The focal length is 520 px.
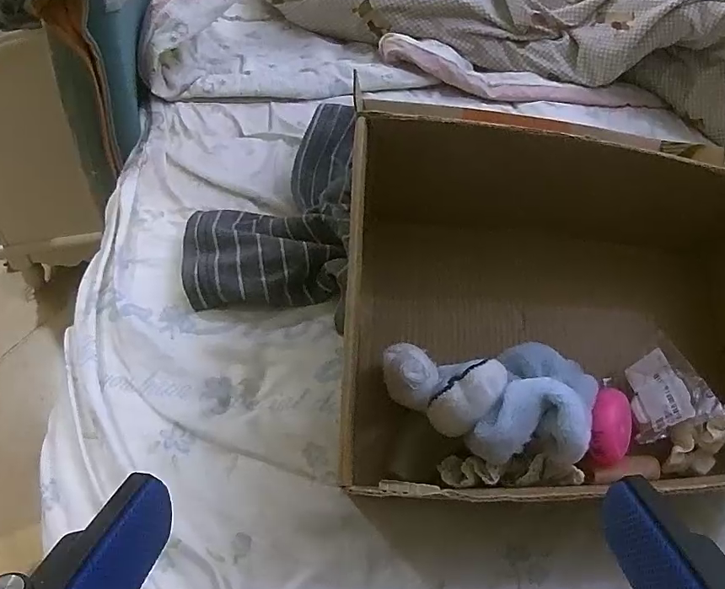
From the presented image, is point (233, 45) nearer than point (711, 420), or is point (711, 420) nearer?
point (711, 420)

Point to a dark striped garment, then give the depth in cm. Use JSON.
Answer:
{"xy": [267, 258], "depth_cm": 36.6}

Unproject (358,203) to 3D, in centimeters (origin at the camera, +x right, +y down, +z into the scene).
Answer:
(-0.2, -4.2, 23.7)

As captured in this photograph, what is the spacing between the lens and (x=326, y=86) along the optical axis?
2.033 ft

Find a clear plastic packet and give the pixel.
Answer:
[668, 397]

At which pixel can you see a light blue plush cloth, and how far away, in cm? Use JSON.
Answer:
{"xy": [503, 409], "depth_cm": 23.2}

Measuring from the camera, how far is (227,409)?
0.308 metres

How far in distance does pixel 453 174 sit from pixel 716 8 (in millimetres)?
591

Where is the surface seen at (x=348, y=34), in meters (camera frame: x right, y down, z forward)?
(-0.026, -0.413, 0.753)

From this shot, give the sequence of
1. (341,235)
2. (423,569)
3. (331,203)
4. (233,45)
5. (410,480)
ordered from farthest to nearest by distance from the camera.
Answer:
(233,45) > (331,203) > (341,235) > (410,480) > (423,569)

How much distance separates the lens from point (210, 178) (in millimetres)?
473

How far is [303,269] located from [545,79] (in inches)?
21.19

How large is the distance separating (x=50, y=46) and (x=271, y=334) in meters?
0.413

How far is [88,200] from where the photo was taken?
82.3 cm

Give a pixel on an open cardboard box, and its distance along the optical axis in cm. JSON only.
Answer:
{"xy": [562, 224], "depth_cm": 33.8}

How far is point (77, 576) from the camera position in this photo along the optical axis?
0.221 ft

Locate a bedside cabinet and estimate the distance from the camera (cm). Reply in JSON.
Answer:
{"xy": [14, 157], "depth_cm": 73.0}

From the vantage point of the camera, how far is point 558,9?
0.681m

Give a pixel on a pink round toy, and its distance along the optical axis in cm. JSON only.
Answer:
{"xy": [610, 426], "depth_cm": 26.0}

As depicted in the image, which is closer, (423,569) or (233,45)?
(423,569)

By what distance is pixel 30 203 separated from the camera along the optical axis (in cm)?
81.5

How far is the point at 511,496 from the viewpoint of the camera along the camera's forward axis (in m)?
0.193
